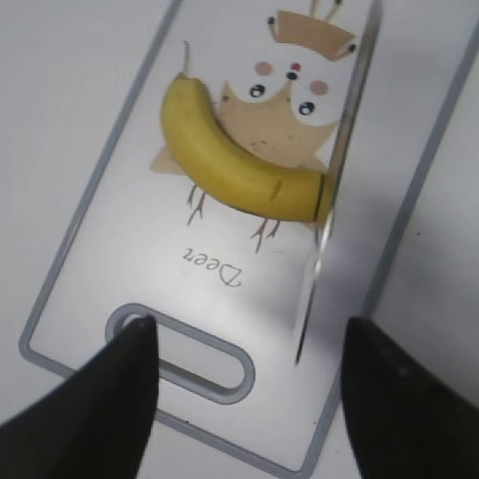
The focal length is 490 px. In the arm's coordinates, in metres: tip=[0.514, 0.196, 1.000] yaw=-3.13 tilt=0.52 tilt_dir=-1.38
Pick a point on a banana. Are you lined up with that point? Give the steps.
Banana: at (255, 187)
Spot straight below the gripper: (277, 319)
Gap right in the image ≈ -0.012 m
Gap up in the image ≈ 0.086 m
Image right, in the arm's axes = (cos(yaw), sin(yaw)) = (cos(-3.13), sin(-3.13)) = (-1.000, -0.012)
Image up, in the arm's axes = (-sin(yaw), cos(yaw)) = (0.012, -1.000)
Move = gap right × image right + gap up × image up = -0.012 × (-1.000, -0.012) + 0.086 × (0.012, -1.000) = (0.013, -0.086) m
Goal = tip + move = (0.514, 0.196) + (0.013, -0.086) = (0.527, 0.110) m
Distance to move = √(0.013² + (-0.086)²) = 0.087 m
Lined up (within 0.02 m)? 0.087 ≥ 0.02, so no
